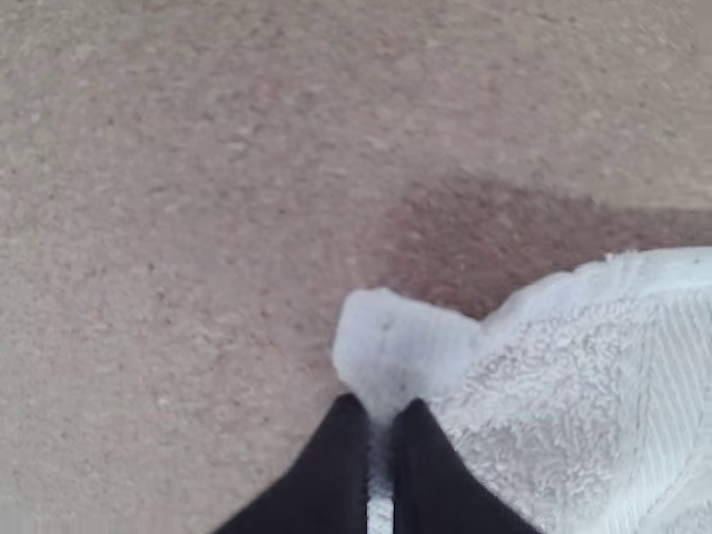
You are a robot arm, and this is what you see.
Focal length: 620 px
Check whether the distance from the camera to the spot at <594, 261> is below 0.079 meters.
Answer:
no
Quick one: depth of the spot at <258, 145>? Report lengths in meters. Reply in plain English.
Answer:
About 0.091 meters from the camera.
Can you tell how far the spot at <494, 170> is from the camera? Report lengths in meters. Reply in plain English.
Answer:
It's roughly 0.096 meters from the lens.
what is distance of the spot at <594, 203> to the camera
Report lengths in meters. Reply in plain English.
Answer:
I'd estimate 0.100 meters.
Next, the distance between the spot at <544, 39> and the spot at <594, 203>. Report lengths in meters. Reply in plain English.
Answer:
That's roughly 0.030 meters.
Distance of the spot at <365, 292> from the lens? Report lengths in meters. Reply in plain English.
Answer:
Estimated at 0.103 meters.
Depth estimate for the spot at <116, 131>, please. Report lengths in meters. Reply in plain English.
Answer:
The spot at <116, 131> sits about 0.087 meters away.
